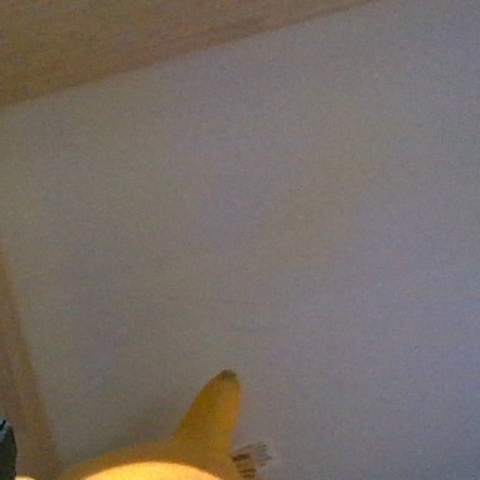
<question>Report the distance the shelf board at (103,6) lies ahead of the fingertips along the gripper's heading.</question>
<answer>0.289 m</answer>
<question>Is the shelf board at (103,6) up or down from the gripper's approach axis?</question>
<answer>up</answer>
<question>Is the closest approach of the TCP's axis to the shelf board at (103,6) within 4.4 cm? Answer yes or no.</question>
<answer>no</answer>
